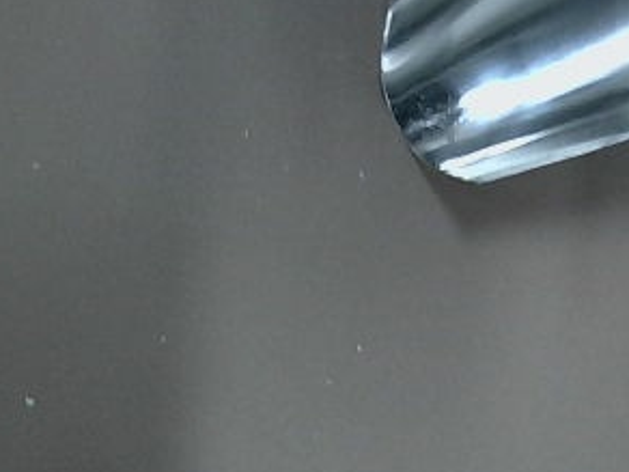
[request] Distance between the surface at (576, 391) and the surface at (556, 266) please
[reply] 48 mm
[request] Compute the depth of the surface at (604, 335) in camera coordinates.
[reply] 365 mm
[request] Find the depth of the surface at (89, 20).
[reply] 377 mm
[request] depth from camera for the surface at (7, 302)
[reply] 370 mm
[request] Under 260 mm from the camera, the surface at (586, 419)?
[reply] No
